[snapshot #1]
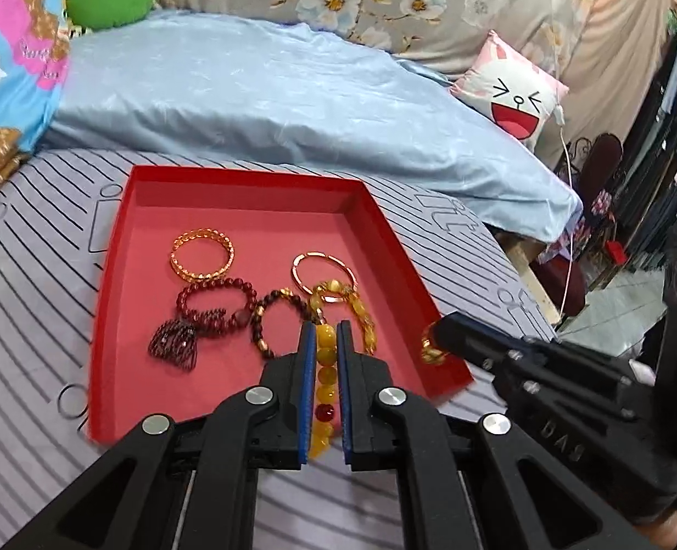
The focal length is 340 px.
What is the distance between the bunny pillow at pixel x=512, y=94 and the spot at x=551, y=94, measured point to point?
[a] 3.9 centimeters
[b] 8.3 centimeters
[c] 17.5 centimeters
[c] 17.5 centimeters
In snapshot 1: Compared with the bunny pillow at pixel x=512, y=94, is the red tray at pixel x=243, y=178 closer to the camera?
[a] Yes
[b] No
[a] Yes
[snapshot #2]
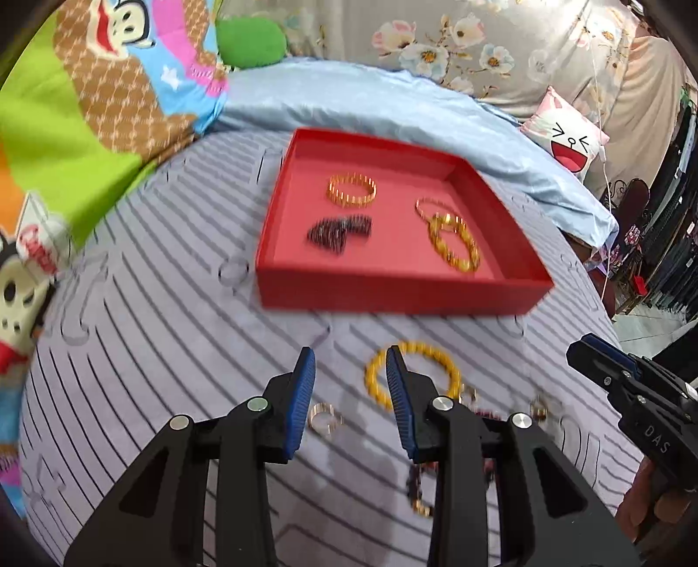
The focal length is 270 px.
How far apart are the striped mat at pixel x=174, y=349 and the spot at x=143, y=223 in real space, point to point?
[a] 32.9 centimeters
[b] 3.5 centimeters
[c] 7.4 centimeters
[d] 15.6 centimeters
[d] 15.6 centimeters
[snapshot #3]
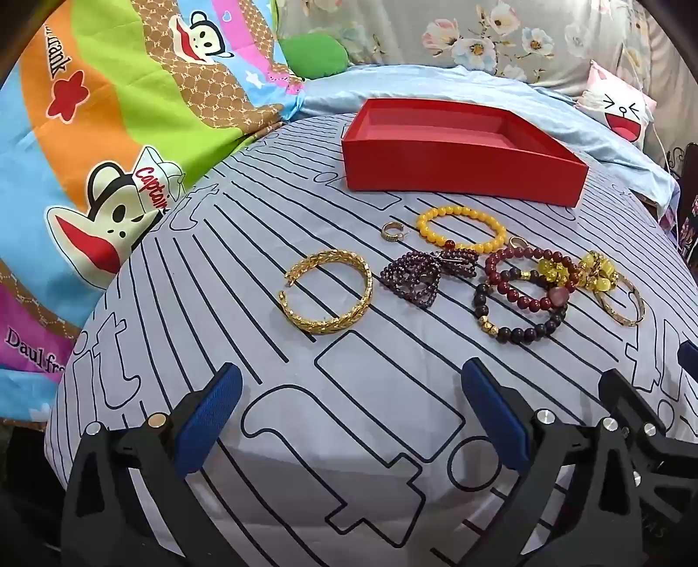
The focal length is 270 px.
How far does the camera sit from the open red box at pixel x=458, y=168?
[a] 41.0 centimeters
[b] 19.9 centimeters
[b] 19.9 centimeters
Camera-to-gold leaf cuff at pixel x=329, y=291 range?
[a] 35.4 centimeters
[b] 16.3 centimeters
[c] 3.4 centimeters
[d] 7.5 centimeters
[b] 16.3 centimeters
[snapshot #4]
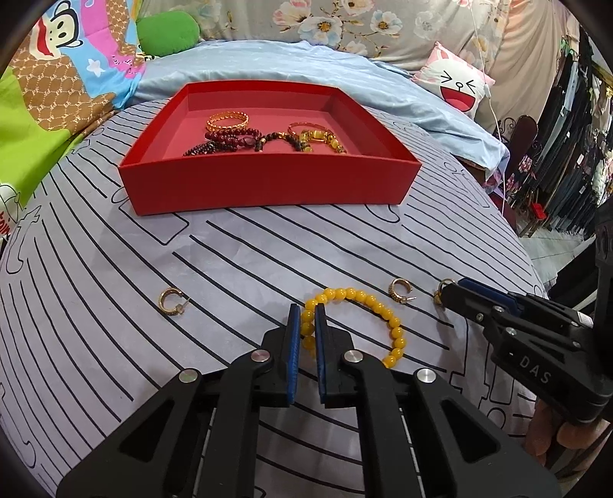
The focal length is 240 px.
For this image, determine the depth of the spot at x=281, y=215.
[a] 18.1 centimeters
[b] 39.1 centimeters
[a] 18.1 centimeters
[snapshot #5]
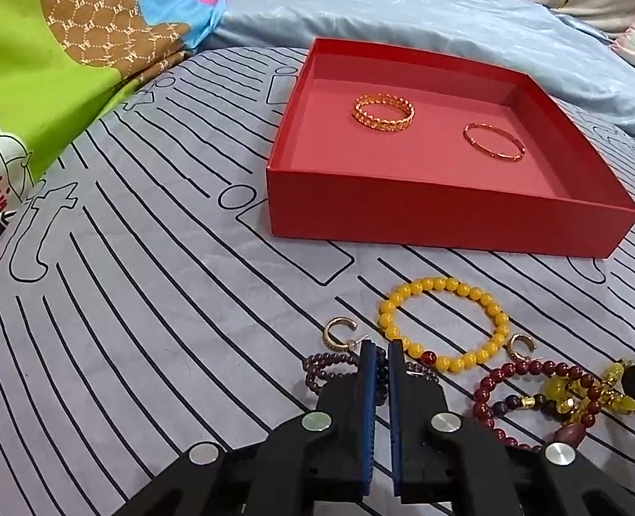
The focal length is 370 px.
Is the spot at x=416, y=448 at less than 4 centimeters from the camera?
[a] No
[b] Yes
[a] No
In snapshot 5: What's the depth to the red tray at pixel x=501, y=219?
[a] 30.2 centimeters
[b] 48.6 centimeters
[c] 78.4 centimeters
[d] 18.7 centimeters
[d] 18.7 centimeters
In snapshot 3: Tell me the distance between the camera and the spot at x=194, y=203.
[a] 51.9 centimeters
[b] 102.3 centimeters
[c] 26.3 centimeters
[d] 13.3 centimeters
[c] 26.3 centimeters
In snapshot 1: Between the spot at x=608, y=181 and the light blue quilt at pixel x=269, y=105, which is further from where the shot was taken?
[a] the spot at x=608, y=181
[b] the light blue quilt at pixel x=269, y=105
[a] the spot at x=608, y=181
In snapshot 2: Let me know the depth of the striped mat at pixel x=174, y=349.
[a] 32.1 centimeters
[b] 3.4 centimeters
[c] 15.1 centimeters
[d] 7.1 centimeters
[c] 15.1 centimeters
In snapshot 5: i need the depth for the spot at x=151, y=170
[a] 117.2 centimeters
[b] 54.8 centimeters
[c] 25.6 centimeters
[c] 25.6 centimeters
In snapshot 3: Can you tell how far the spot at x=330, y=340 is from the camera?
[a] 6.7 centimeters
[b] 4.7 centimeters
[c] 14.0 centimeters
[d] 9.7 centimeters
[c] 14.0 centimeters
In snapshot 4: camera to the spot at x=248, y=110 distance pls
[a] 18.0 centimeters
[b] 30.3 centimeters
[b] 30.3 centimeters
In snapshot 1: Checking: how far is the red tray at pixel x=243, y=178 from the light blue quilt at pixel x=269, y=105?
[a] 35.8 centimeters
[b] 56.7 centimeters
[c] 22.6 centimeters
[c] 22.6 centimeters
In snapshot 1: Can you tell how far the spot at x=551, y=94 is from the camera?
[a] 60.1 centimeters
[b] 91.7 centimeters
[b] 91.7 centimeters
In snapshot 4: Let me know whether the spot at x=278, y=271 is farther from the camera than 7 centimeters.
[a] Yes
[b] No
[a] Yes
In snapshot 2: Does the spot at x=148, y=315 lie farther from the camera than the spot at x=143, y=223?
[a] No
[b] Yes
[a] No
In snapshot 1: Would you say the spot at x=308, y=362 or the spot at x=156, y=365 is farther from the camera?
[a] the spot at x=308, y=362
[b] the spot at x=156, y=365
[b] the spot at x=156, y=365
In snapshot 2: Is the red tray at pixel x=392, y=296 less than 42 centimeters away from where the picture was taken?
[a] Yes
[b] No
[a] Yes
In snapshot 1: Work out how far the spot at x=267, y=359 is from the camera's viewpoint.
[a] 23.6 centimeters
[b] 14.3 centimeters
[a] 23.6 centimeters
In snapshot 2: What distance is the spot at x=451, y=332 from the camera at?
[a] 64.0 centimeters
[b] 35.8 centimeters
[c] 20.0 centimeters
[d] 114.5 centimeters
[c] 20.0 centimeters
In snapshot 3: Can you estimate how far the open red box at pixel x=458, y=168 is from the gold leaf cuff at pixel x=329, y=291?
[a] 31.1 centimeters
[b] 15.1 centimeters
[b] 15.1 centimeters
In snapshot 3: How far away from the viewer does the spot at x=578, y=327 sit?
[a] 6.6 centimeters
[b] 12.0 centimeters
[b] 12.0 centimeters
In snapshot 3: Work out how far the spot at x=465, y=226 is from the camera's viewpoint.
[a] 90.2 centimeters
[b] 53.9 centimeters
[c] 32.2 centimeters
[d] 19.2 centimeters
[d] 19.2 centimeters
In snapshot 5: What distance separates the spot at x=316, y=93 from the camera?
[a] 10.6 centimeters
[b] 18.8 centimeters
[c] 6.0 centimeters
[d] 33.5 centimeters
[d] 33.5 centimeters
